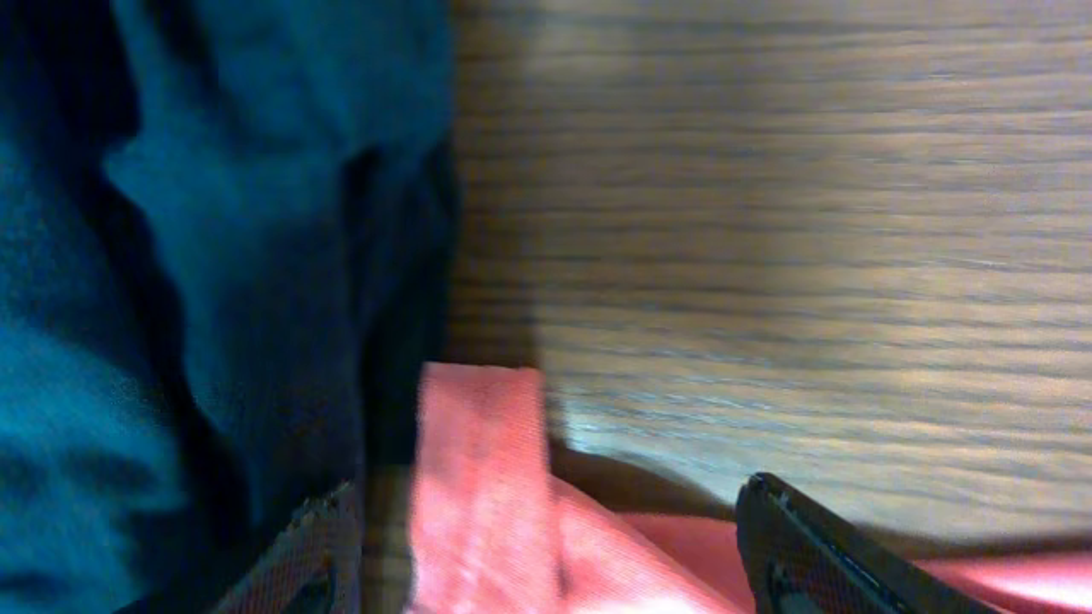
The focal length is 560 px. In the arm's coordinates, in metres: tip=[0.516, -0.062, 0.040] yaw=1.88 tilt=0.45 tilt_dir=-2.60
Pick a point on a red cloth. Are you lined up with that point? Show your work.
Red cloth: at (524, 548)
Spot straight below the gripper: (566, 437)
Error right in the picture ≈ -0.008 m
Error up in the picture ≈ -0.023 m
Picture right, in the arm's axes = (cos(yaw), sin(yaw)) = (cos(1.88), sin(1.88)) = (-0.304, 0.953)
Picture up, in the arm's axes = (-sin(yaw), cos(yaw)) = (-0.953, -0.304)
Move = error right * picture right + error up * picture up = -0.008 * (-0.304, 0.953) + (-0.023) * (-0.953, -0.304) = (0.024, -0.001) m
Goal = tip + move = (0.516, -0.062) + (0.024, -0.001) = (0.540, -0.063) m
Length of the move = sqrt(0.024^2 + (-0.001)^2) = 0.024 m
Lined up (within 0.02 m)? 0.024 >= 0.02, so no
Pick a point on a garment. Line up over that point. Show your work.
Garment: at (229, 195)
Spot straight below the gripper: (566, 437)
Error right in the picture ≈ -0.073 m
Error up in the picture ≈ 0.057 m
Picture right, in the arm's axes = (cos(yaw), sin(yaw)) = (cos(1.88), sin(1.88)) = (-0.304, 0.953)
Picture up, in the arm's axes = (-sin(yaw), cos(yaw)) = (-0.953, -0.304)
Move = error right * picture right + error up * picture up = -0.073 * (-0.304, 0.953) + 0.057 * (-0.953, -0.304) = (-0.032, -0.087) m
Goal = tip + move = (0.516, -0.062) + (-0.032, -0.087) = (0.484, -0.149) m
Length of the move = sqrt((-0.032)^2 + (-0.087)^2) = 0.093 m
Lined up already (within 0.02 m)? 0.093 >= 0.02, so no
